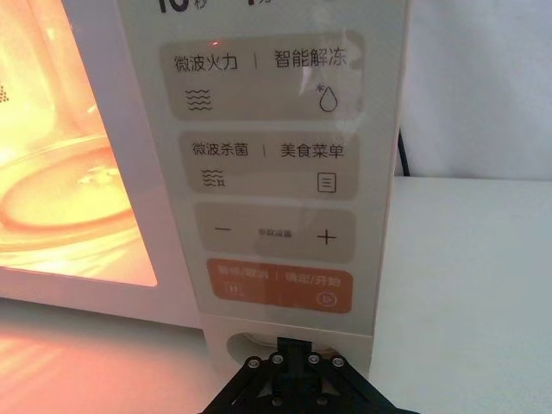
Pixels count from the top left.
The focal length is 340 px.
Query: What's farther from the viewpoint: the button or the orange-red key?
Result: The button.
Query: What is the maximum extent of the orange-red key?
Result: 5.9 centimetres.
